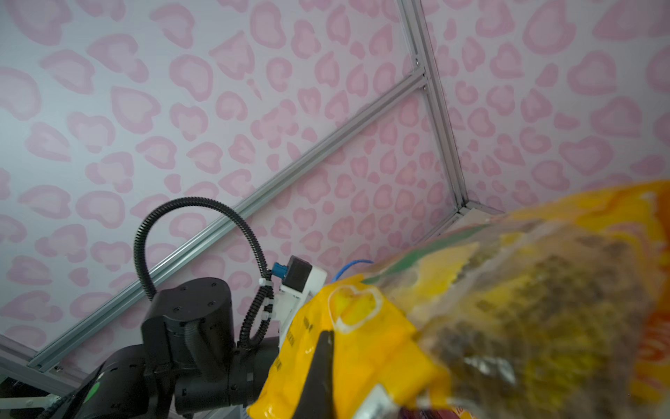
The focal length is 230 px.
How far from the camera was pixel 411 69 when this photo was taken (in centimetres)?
58.5

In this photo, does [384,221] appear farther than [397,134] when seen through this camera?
Yes

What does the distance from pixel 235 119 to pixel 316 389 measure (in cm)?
51.2

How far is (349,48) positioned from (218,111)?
310mm

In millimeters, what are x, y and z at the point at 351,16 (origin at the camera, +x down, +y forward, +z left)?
(-390, 500, -39)

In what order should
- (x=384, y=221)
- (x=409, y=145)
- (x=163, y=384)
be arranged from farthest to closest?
(x=384, y=221), (x=409, y=145), (x=163, y=384)

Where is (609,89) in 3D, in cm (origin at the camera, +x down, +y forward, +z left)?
(-17.2, 35.1, -41.5)

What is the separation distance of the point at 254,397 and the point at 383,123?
0.577 m

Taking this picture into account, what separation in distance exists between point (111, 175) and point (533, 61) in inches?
30.87

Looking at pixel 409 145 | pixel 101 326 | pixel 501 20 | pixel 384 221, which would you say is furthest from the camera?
pixel 384 221

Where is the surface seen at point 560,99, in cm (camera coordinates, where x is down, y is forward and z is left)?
(-18.2, 40.8, -39.7)

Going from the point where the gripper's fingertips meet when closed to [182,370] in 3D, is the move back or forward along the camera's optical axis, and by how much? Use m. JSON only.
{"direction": "forward", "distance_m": 0.118}

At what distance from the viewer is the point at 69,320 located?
47.6cm

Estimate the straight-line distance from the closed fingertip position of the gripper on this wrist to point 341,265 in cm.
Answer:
61.5

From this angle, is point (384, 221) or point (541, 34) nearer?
point (541, 34)

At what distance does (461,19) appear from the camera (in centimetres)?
46.6

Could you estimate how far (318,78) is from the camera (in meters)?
0.515

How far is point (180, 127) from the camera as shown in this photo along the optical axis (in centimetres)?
45.2

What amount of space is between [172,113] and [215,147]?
0.088 m

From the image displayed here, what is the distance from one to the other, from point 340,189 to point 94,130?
0.491 m

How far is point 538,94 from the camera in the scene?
43.1 centimetres

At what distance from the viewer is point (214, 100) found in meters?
0.459

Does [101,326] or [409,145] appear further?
[409,145]

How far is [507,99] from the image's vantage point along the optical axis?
480 mm

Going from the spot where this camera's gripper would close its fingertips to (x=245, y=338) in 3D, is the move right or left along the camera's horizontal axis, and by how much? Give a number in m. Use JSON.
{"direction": "left", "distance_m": 0.089}

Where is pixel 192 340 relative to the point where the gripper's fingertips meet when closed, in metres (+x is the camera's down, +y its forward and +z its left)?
(0.051, 0.102, 0.117)

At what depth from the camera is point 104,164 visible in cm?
42.6
